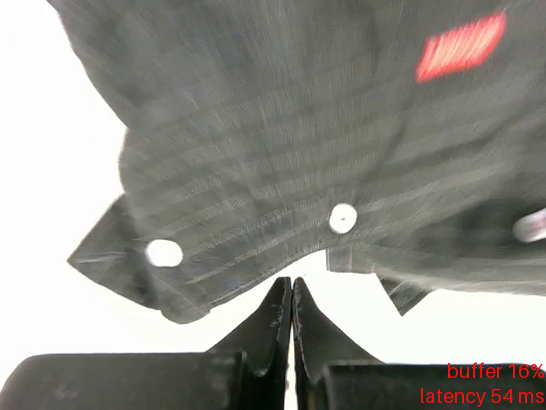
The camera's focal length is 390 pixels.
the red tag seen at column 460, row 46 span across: 2 cm
